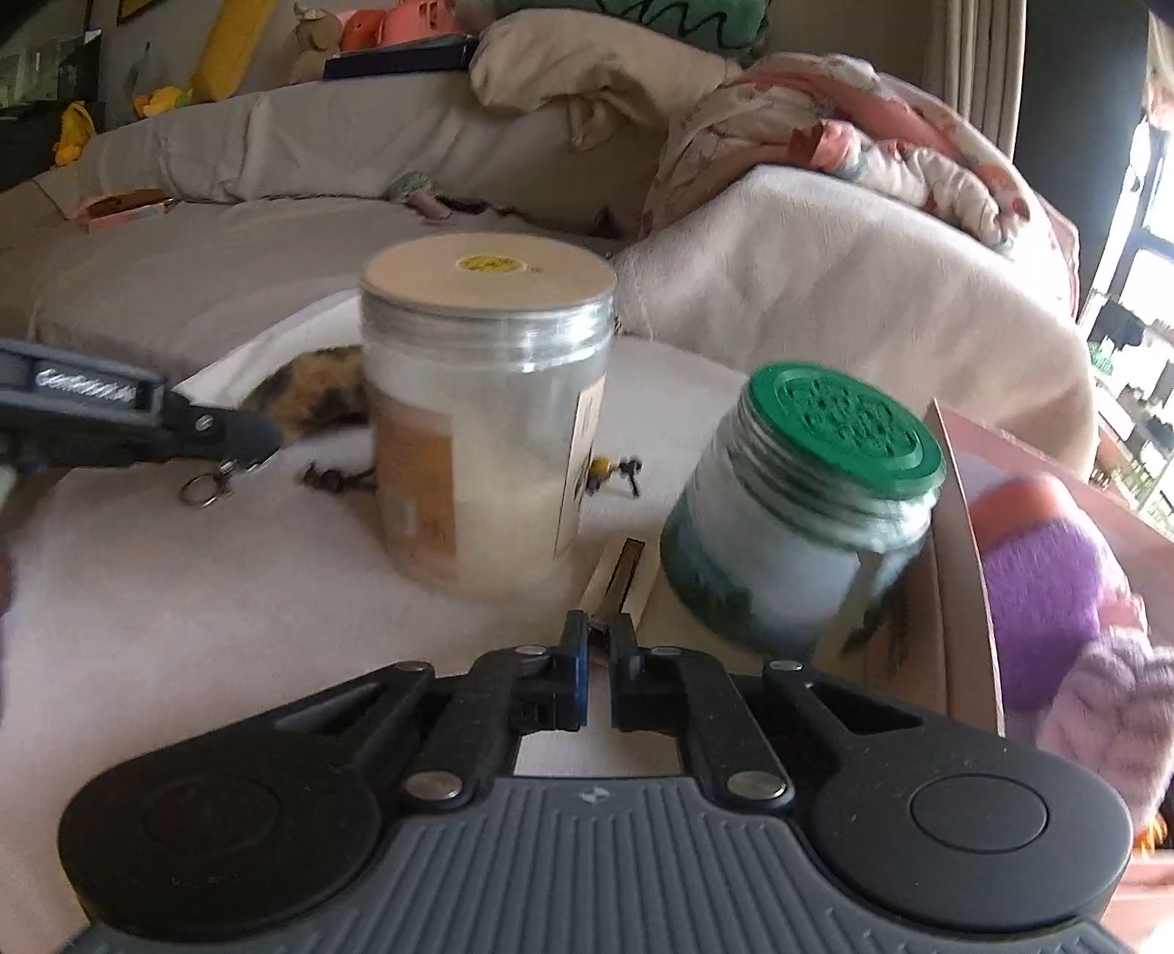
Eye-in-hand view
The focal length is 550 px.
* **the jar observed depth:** 13.1 centimeters
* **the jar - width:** 6.5 centimeters
